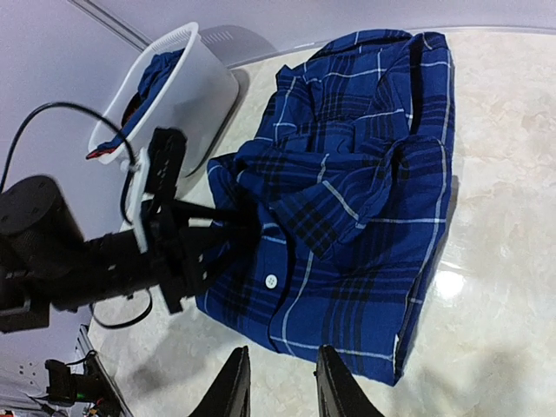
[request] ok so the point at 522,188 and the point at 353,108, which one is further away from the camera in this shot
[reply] point at 353,108
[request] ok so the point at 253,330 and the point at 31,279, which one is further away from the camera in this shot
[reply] point at 253,330
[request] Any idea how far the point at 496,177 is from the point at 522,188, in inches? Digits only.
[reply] 1.1
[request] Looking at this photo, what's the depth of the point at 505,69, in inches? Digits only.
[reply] 9.4
